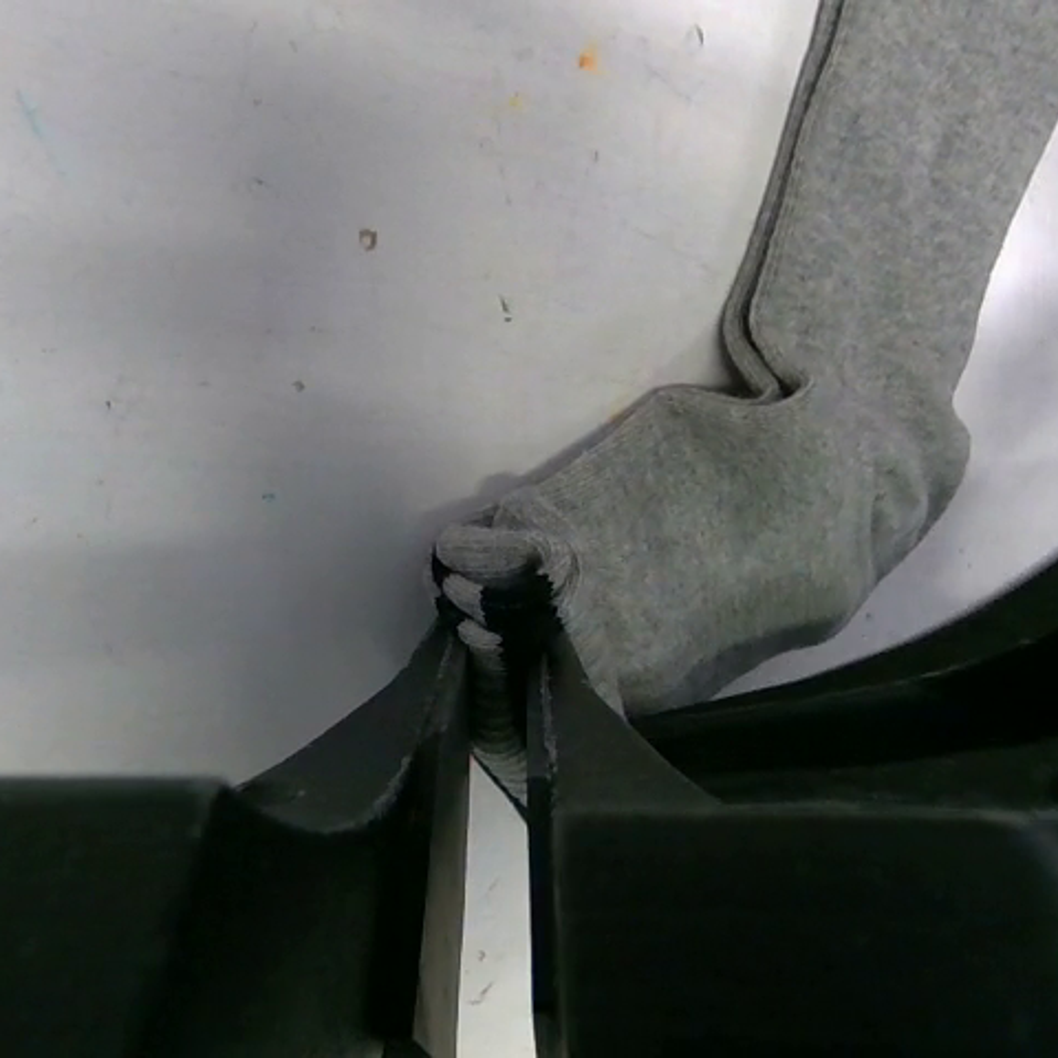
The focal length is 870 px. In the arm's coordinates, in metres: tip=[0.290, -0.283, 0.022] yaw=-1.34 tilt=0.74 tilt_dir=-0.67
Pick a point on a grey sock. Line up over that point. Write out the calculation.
Grey sock: pixel (728, 527)
Spot straight below the gripper: (468, 605)
Offset right in the image ≈ 0.056 m
Offset up in the image ≈ 0.005 m
Image right, in the arm's axes = (cos(yaw), sin(yaw)) = (cos(-1.34), sin(-1.34)) = (0.229, -0.973)
Image up, in the arm's axes = (-sin(yaw), cos(yaw)) = (0.973, 0.229)
Move = offset right · image right + offset up · image up = 0.056 · (0.229, -0.973) + 0.005 · (0.973, 0.229) = (0.018, -0.053) m
New position = tip + move = (0.290, -0.283) + (0.018, -0.053) = (0.308, -0.336) m
Length of the move = √(0.018² + (-0.053)²) = 0.056 m
Lined up before the move (within 0.02 m)? 0.056 ≥ 0.02, so no
